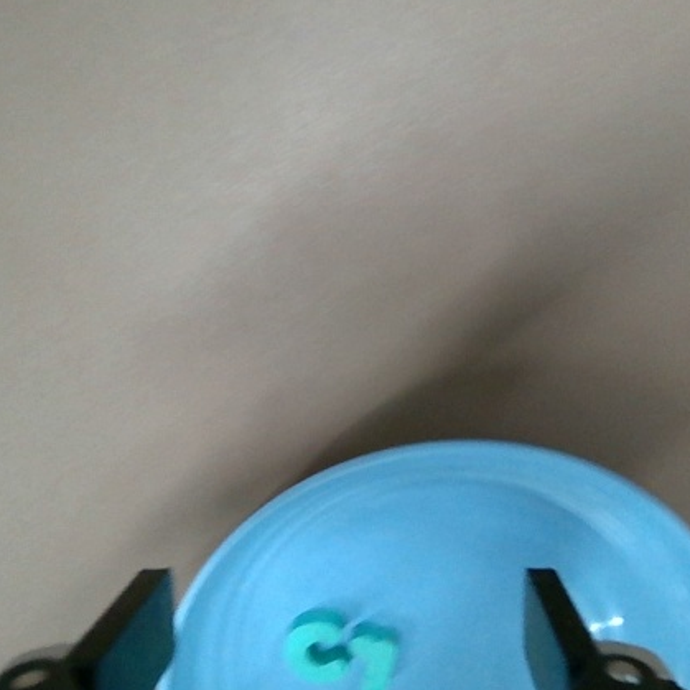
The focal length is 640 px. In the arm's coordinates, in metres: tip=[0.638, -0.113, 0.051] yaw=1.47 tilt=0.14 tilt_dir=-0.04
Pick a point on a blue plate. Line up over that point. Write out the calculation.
Blue plate: at (415, 539)
Where the gripper would land: (357, 500)
Gap right in the picture ~ 0.019 m
Gap up in the picture ~ -0.018 m
Picture right, in the arm's axes = (cos(yaw), sin(yaw)) = (cos(1.47), sin(1.47)) = (0.101, 0.995)
Picture up, in the arm's axes = (-sin(yaw), cos(yaw)) = (-0.995, 0.101)
Move = gap right * picture right + gap up * picture up = 0.019 * (0.101, 0.995) + (-0.018) * (-0.995, 0.101) = (0.020, 0.017) m
New position = tip + move = (0.638, -0.113) + (0.020, 0.017) = (0.658, -0.096) m
Distance to move = sqrt(0.020**2 + 0.017**2) = 0.026 m
Lined up before moving (within 0.02 m)? 0.026 >= 0.02, so no
